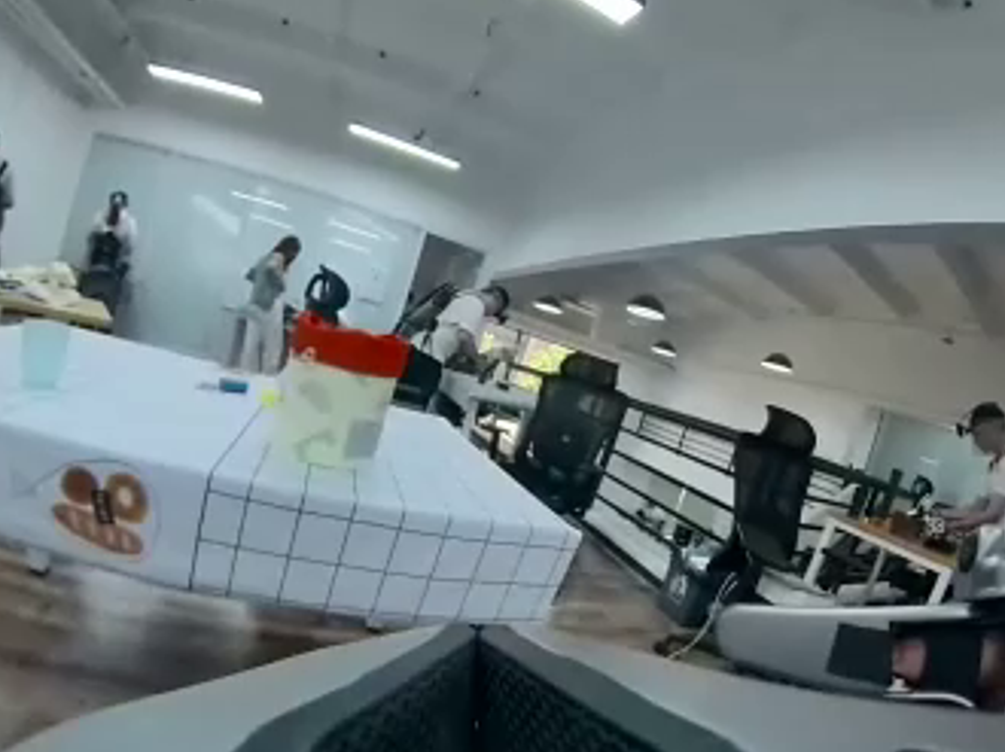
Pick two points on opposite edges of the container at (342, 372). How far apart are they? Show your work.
Real size ≈ 16.4 cm
Edges: (285, 383), (388, 410)
Size in pixels = √((388 − 285)² + (410 − 383)²) = 106 px
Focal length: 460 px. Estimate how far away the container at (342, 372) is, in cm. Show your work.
Depth = focal length × real size / size in pixels = 460 × 16.4 / 106 = 71.2 cm
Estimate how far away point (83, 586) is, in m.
1.11
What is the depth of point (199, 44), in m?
4.06
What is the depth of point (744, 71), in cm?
255.5
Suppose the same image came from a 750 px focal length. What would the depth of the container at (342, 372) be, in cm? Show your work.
Depth = focal length × real size / size in pixels = 750 × 16.4 / 106 = 116.0 cm
